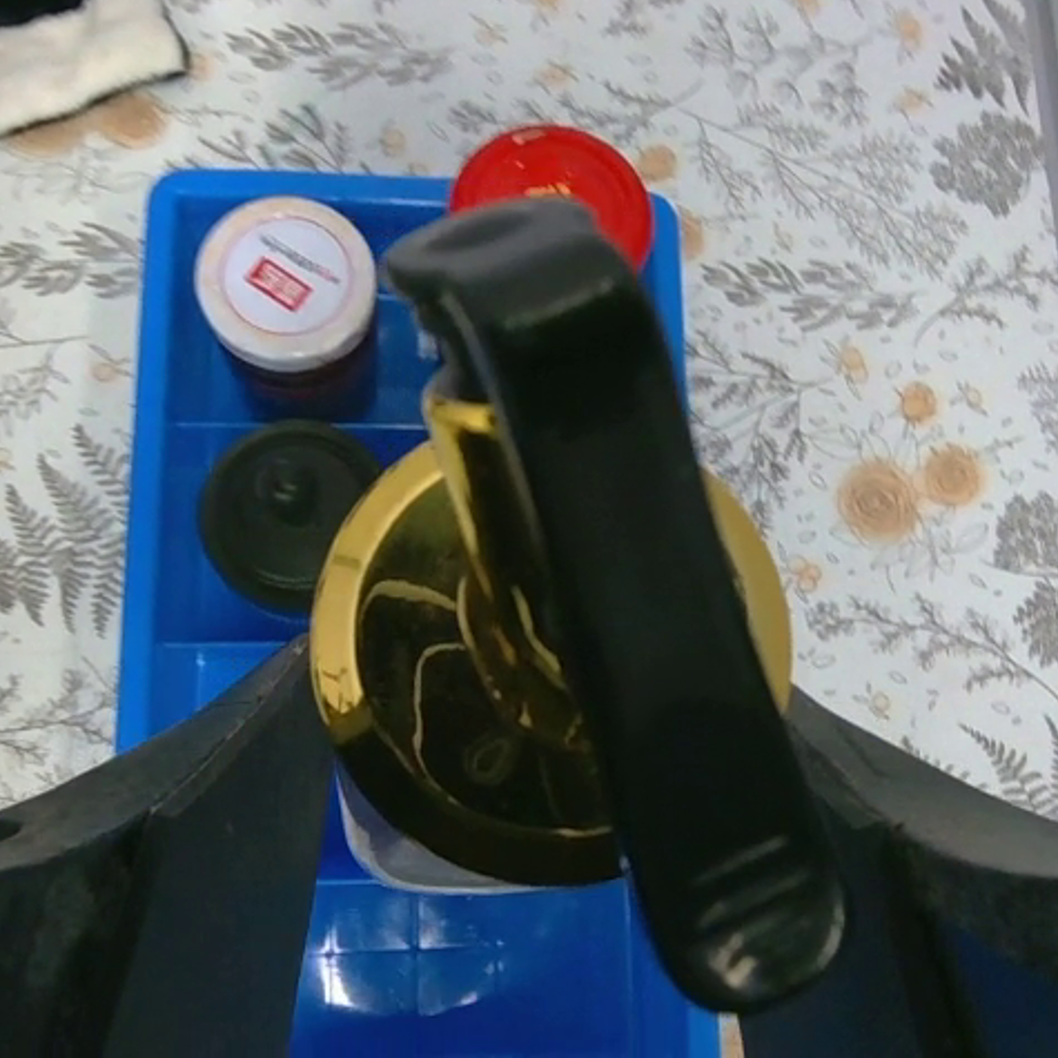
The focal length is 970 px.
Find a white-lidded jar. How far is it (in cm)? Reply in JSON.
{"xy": [286, 257], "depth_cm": 33.2}
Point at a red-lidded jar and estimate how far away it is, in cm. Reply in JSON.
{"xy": [542, 161], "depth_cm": 30.7}
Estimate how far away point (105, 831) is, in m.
0.07
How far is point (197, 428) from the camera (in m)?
0.35
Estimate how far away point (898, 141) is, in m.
0.49
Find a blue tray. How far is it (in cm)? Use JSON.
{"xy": [444, 974], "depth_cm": 38.5}
